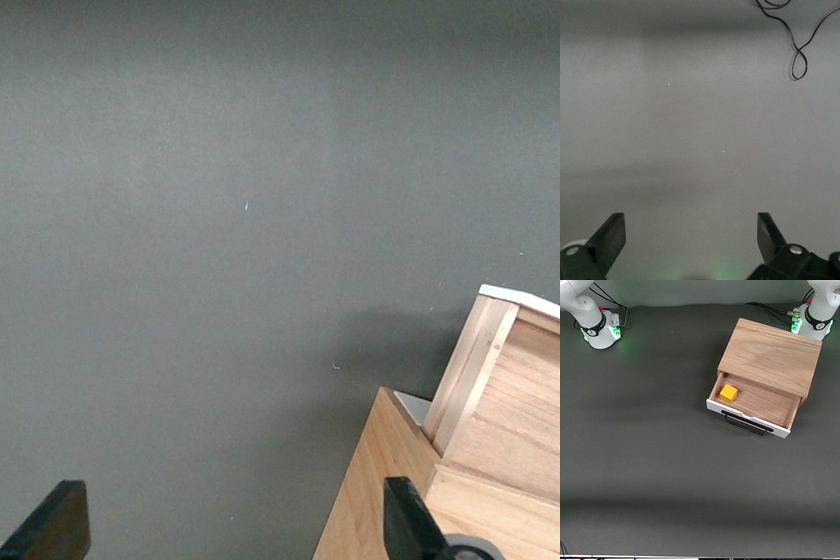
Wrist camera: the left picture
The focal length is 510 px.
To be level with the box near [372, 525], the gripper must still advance 11.7 in.
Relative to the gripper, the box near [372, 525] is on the right.
